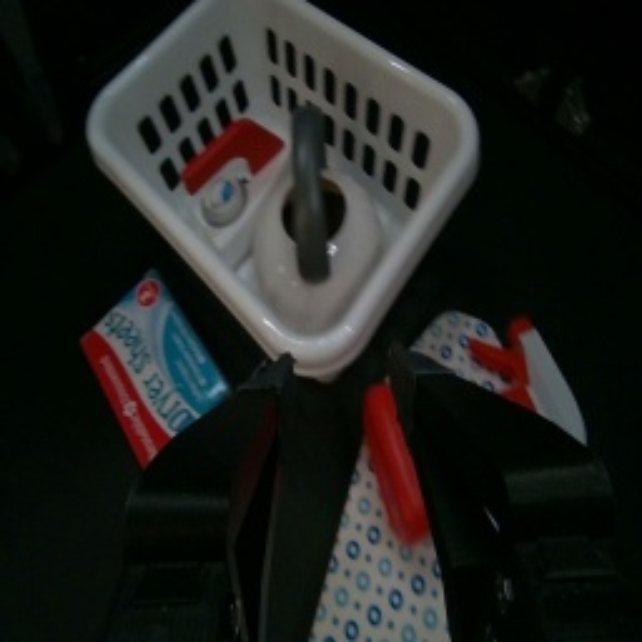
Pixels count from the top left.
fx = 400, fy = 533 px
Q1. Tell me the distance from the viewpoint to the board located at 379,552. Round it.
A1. 0.26 meters

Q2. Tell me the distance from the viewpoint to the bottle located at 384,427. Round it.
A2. 0.24 meters

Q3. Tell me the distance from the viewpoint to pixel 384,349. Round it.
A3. 0.34 meters

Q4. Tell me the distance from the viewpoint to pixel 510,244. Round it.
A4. 0.38 meters

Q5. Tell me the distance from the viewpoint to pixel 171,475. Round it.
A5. 0.08 meters

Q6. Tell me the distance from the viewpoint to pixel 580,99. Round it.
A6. 0.41 meters

